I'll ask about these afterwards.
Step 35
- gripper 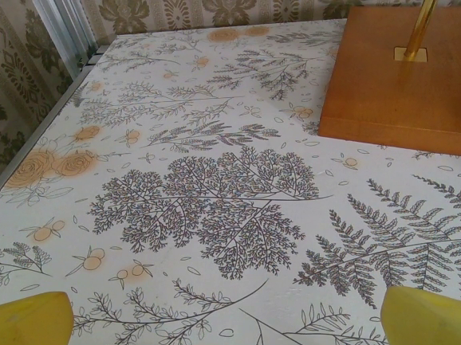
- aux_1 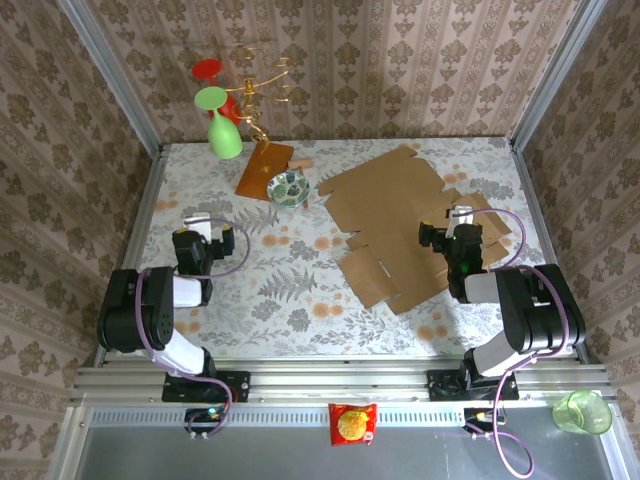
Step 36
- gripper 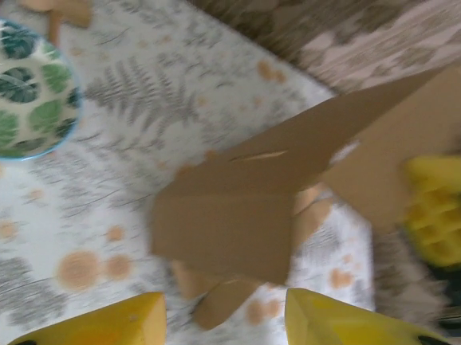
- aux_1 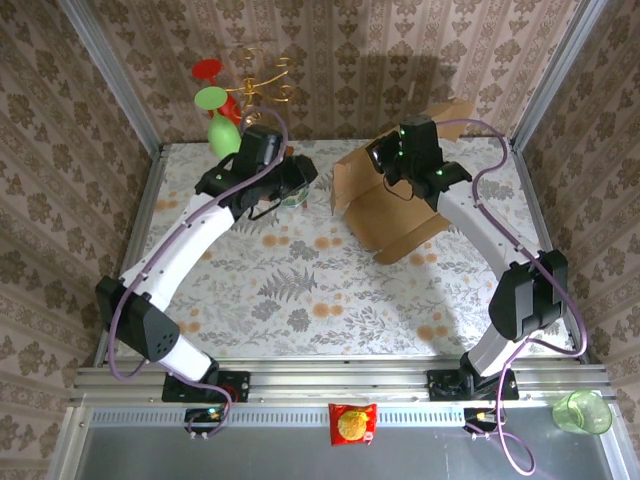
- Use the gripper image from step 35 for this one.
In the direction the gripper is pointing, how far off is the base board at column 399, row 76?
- 19.5 centimetres
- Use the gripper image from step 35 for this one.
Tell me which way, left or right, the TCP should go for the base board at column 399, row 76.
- right
